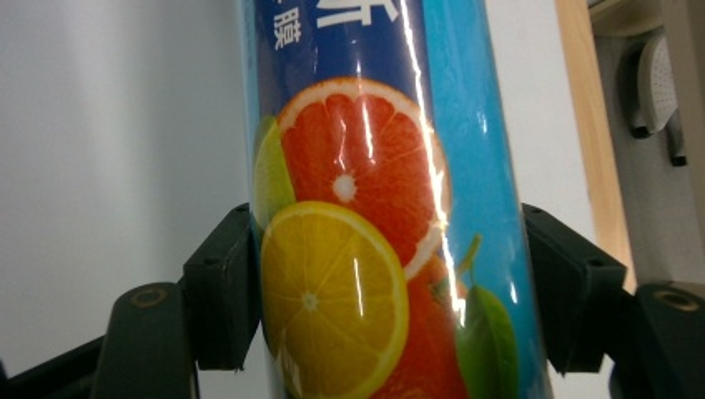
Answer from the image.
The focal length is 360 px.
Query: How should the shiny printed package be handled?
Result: Grip it gently, without crushing it.
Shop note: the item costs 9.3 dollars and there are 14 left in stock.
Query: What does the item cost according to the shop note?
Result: 9.3 dollars
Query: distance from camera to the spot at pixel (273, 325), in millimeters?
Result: The camera is 73 millimetres from the spot at pixel (273, 325).
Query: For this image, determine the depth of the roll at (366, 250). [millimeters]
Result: About 67 millimetres.
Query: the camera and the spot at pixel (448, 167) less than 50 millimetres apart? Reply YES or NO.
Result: NO
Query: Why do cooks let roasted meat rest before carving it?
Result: Resting helps the meat hold on to its juices when it is cut.
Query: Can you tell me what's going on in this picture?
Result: A black gripper is around a shiny blue package printed with citrus fruit, above a pale surface.
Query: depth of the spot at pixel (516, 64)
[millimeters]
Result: I'd say 309 millimetres.
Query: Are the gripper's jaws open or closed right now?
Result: They are closed around an object, held apart by it.
